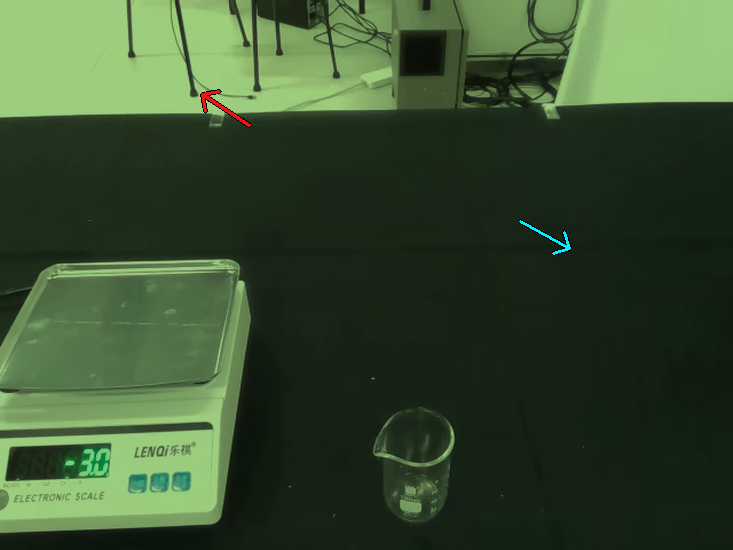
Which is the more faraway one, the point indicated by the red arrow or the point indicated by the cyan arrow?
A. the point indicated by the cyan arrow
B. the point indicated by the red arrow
B
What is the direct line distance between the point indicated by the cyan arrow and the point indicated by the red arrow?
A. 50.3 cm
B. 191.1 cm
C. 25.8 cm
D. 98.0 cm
B
